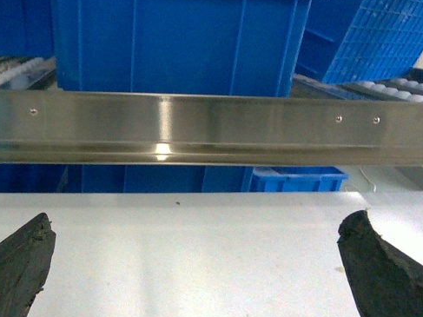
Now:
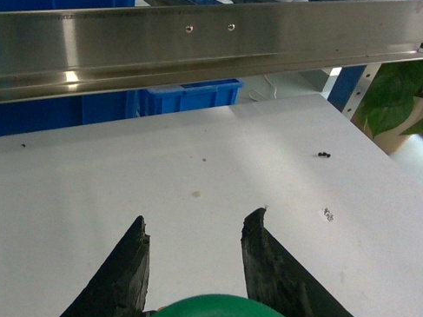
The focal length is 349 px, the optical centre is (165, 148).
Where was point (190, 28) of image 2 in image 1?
[340, 118]
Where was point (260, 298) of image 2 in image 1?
on the gripper
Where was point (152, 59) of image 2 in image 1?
[302, 141]
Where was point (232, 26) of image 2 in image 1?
[377, 119]
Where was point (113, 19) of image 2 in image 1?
[279, 106]
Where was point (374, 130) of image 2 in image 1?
out of view
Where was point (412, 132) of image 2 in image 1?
out of view
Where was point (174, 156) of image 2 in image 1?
[311, 231]
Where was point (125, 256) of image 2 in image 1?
on the gripper
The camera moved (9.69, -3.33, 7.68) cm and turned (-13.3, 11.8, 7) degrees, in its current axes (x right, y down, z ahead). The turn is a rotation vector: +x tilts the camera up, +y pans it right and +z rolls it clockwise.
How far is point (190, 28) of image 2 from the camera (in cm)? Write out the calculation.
Same point in image 1: (340, 118)
Lens distortion: small
Without the rotation = (340, 118) rotated by (13.3, -11.8, -7) degrees = (254, 22)
Shift in x = 254 − 190 = 64 px
Pixels from centre = 254 − 165 = 89 px
Depth = (focal length × move right − pixels from centre × move ahead) ÷ shift = (349 × 9.69 − 89 × 7.68) ÷ 64 = (3381.81 − 683.52) ÷ 64 = 2698.29 ÷ 64 = 42.2 cm
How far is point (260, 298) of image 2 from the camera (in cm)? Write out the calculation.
Same point in image 1: it moves with the camera, so can't triangulate
Estimated depth ≈ 8.3 cm
